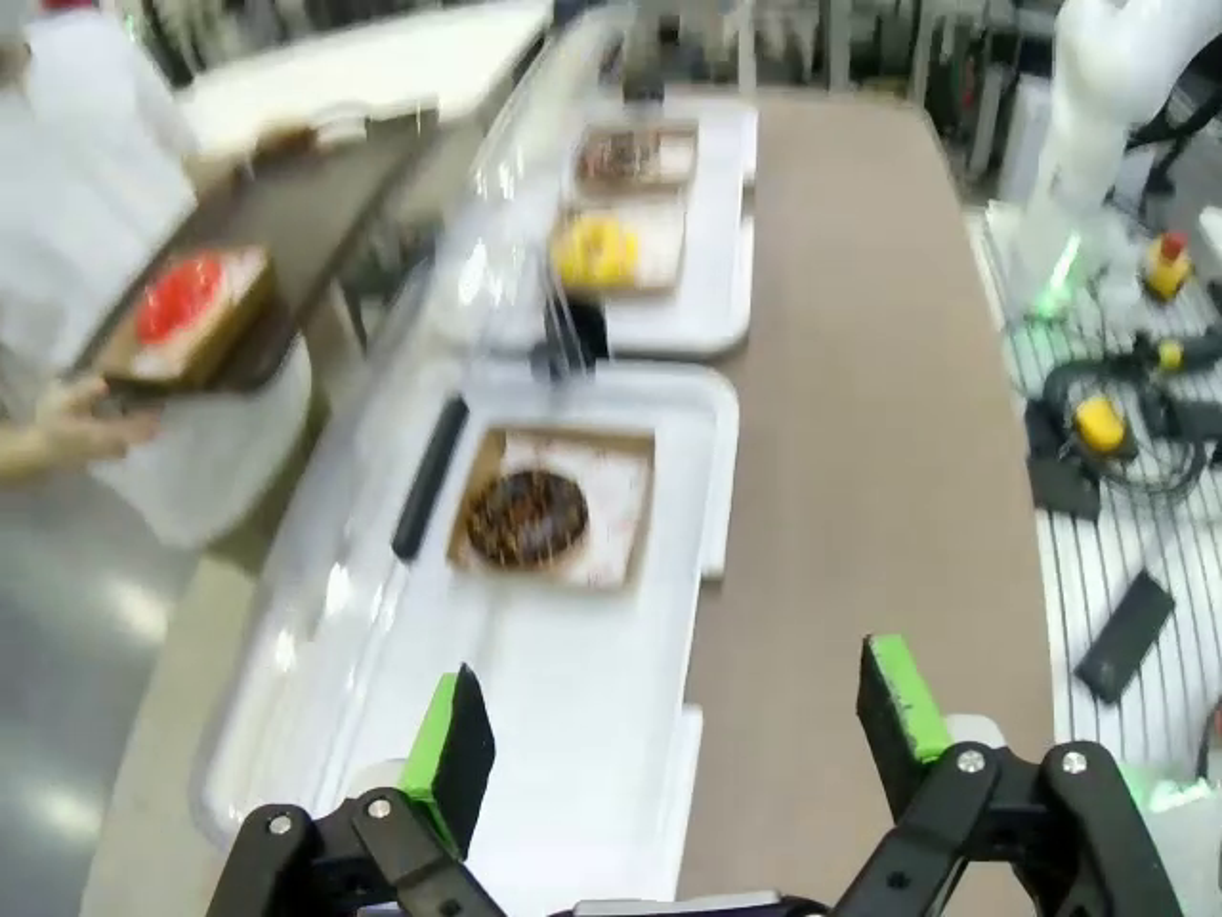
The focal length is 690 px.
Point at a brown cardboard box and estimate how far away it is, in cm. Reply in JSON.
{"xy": [608, 572], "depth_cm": 50.5}
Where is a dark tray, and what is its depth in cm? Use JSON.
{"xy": [308, 205], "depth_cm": 49.8}
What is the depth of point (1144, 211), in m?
2.011
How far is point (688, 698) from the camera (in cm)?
45.2
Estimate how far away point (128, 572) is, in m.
1.701
